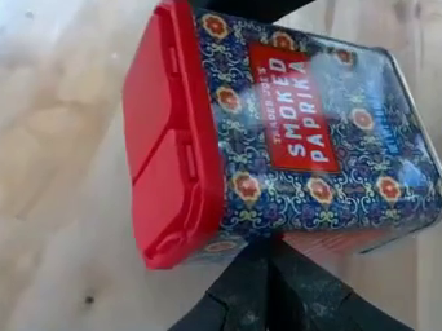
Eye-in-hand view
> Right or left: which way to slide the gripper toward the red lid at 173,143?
left
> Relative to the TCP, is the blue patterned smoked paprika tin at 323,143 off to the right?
yep
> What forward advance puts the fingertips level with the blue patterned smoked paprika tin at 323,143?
1.1 cm
